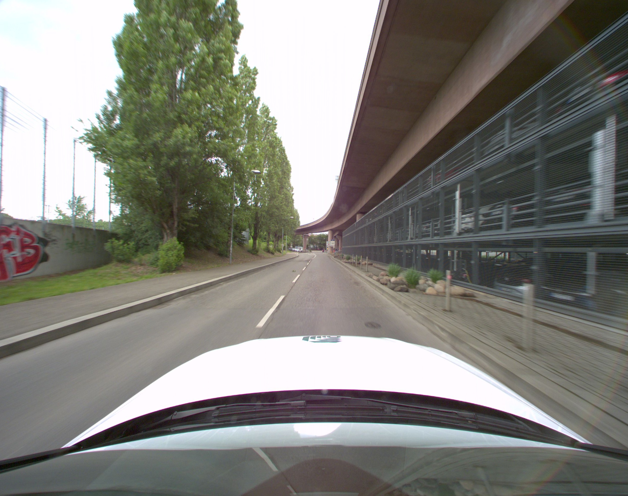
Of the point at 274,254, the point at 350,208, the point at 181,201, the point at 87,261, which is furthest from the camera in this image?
the point at 350,208

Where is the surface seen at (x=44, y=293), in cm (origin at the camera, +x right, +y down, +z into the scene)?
(-801, 136, 688)

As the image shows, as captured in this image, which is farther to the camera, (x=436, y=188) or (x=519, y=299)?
(x=436, y=188)

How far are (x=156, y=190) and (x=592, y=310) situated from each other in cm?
1614

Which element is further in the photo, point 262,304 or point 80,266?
point 80,266

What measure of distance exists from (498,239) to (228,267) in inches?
610

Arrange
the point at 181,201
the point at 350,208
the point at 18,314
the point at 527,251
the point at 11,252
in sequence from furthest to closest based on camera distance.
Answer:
the point at 350,208 → the point at 181,201 → the point at 11,252 → the point at 527,251 → the point at 18,314

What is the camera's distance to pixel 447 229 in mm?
10623

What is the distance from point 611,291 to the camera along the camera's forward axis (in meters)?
4.60

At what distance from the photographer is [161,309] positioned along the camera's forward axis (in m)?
5.82

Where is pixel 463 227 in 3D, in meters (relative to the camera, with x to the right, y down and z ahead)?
(5.95, -0.77, 9.62)

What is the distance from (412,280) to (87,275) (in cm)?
1463

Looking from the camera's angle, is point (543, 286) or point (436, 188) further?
point (436, 188)

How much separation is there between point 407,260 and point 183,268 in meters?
14.5

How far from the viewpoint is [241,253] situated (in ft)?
103

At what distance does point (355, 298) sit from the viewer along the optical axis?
279 inches

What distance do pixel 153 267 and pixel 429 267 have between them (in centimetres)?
1579

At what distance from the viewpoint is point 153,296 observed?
6546mm

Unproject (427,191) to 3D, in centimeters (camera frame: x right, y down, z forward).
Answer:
(585, -293, 1262)

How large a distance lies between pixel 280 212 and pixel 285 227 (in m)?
10.1

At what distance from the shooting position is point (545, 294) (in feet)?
19.5

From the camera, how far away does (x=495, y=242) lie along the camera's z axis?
759cm

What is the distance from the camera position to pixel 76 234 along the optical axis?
47.4 feet
